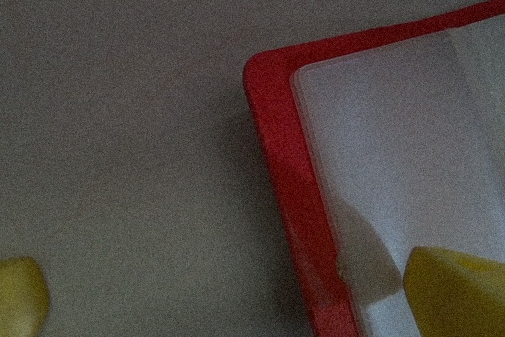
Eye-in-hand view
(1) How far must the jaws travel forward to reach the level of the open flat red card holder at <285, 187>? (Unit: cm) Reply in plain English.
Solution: The open flat red card holder at <285, 187> lies ahead of the gripper tips, along the gripper axis, by 0.6 centimeters.
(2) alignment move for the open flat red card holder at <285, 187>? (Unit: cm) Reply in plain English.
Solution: The sideways and vertical offset from the gripper's axis to the open flat red card holder at <285, 187> is 1.7 centimeters right and 2.0 centimeters up.
